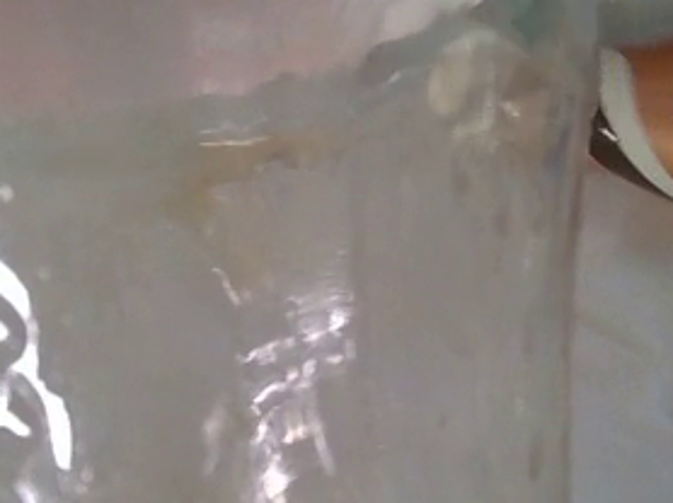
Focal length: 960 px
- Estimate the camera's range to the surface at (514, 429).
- 239 millimeters
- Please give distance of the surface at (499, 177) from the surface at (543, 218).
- 17 millimeters
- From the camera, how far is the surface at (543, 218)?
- 282 millimeters
